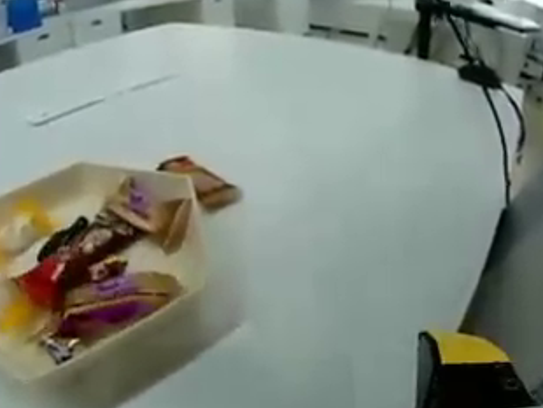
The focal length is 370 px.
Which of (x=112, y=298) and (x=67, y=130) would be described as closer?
(x=112, y=298)

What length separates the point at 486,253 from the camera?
275mm

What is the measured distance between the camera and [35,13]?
6.079 ft

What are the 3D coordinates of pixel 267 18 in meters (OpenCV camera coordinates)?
(0.023, -2.096, 3.850)

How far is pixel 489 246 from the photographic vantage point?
28.2 cm

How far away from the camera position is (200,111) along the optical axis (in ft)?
1.643

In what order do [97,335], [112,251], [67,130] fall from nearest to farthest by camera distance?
[97,335] → [112,251] → [67,130]

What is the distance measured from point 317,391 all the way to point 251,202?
0.182 meters

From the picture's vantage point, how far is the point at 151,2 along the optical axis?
8.456ft

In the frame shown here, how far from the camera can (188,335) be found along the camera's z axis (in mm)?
211

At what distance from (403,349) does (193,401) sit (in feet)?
0.417

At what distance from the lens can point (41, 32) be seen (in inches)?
73.48

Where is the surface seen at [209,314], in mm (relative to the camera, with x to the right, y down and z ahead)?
(-38, 70, 226)

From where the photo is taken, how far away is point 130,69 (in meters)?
0.704

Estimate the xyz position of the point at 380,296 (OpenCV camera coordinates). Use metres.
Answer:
(0.077, 0.063, 0.242)

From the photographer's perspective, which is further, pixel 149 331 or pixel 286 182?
pixel 286 182

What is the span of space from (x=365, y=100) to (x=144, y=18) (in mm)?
2967

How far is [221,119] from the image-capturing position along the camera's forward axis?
474 mm

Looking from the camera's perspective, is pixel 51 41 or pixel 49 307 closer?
pixel 49 307

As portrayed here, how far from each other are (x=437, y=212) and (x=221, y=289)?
20.8cm

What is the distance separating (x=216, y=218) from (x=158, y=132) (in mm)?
198

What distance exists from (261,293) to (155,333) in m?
0.075

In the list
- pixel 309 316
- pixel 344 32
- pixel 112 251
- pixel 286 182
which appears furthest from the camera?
pixel 344 32
